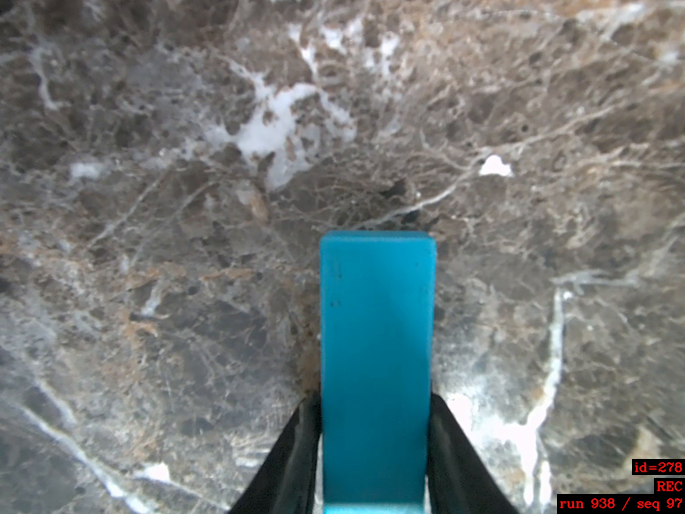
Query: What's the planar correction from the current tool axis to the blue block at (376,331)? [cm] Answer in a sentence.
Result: For a straight-on approach to the blue block at (376,331), shift the end effector 0.2 cm right and 3.3 cm up.
